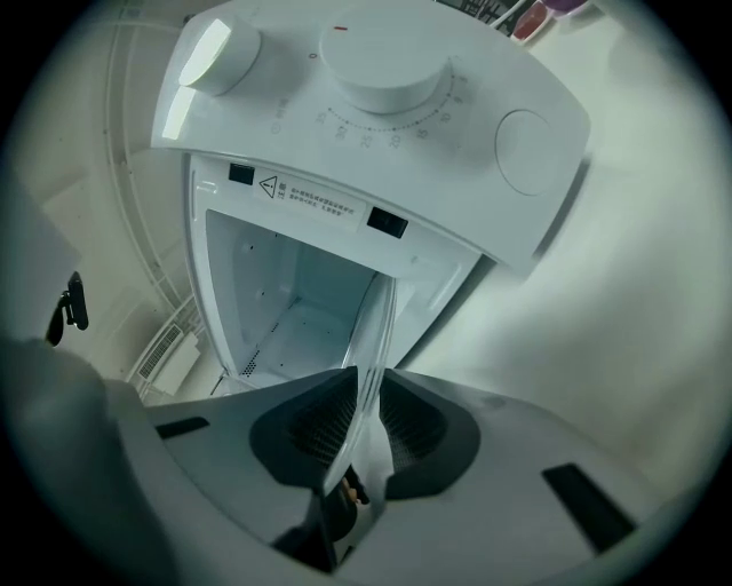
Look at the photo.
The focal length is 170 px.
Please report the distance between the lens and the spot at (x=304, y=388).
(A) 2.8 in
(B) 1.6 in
(A)
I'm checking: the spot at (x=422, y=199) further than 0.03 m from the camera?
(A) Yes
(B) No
(A)
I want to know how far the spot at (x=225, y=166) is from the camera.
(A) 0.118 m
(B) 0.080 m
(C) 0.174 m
(B)
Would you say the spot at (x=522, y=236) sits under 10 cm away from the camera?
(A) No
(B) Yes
(B)
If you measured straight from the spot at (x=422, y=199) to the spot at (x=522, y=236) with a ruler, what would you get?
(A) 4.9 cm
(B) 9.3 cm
(A)
